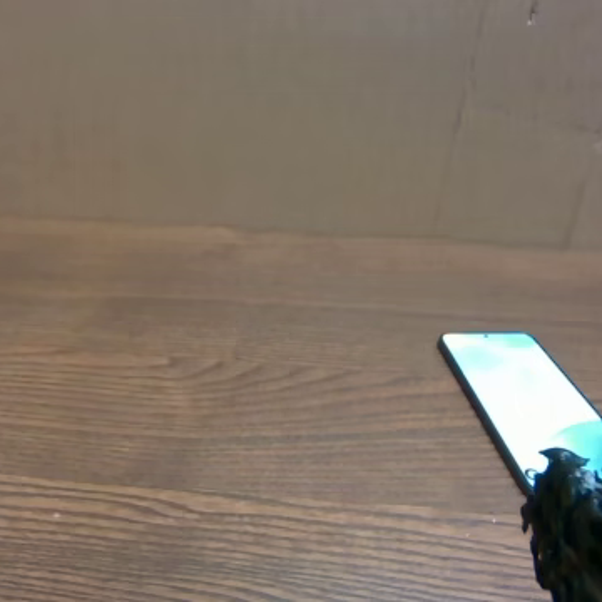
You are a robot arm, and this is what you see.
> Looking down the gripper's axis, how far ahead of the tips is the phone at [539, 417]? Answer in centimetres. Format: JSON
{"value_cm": 20.5}
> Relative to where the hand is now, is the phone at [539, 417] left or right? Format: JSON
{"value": "right"}
